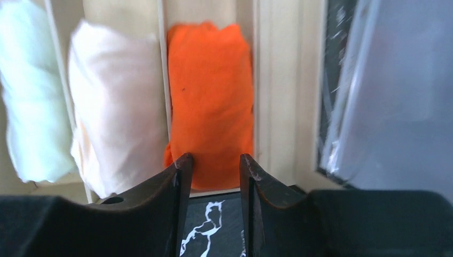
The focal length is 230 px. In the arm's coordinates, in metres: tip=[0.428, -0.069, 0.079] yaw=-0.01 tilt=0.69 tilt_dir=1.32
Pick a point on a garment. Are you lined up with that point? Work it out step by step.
Garment: pixel (115, 66)
Spot straight below the gripper: (213, 156)
Gap right in the image ≈ -0.061 m
Gap up in the image ≈ 0.057 m
Image right, in the arm's axes = (cos(yaw), sin(yaw)) = (cos(-0.01), sin(-0.01)) = (1.000, -0.010)
Image up, in the arm's axes = (-sin(yaw), cos(yaw)) = (0.010, 1.000)
Move = gap right * image right + gap up * image up = -0.061 * (1.000, -0.010) + 0.057 * (0.010, 1.000) = (-0.060, 0.058) m
Target = tip + move = (0.428, -0.069) + (-0.060, 0.058) = (0.368, -0.011) m
Length of the move = sqrt((-0.060)^2 + 0.058^2) = 0.083 m
Lined up (within 0.02 m)? 0.083 >= 0.02, so no
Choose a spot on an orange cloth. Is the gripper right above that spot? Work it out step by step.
Orange cloth: pixel (210, 61)
Spot straight below the gripper: (213, 156)
Gap right in the image ≈ -0.002 m
Gap up in the image ≈ 0.060 m
Image right, in the arm's axes = (cos(yaw), sin(yaw)) = (cos(-0.01), sin(-0.01)) = (1.000, -0.010)
Image up, in the arm's axes = (-sin(yaw), cos(yaw)) = (0.010, 1.000)
Move = gap right * image right + gap up * image up = -0.002 * (1.000, -0.010) + 0.060 * (0.010, 1.000) = (-0.001, 0.060) m
Target = tip + move = (0.428, -0.069) + (-0.001, 0.060) = (0.427, -0.009) m
Length of the move = sqrt((-0.001)^2 + 0.060^2) = 0.060 m
Lined up (within 0.02 m)? 0.060 >= 0.02, so no
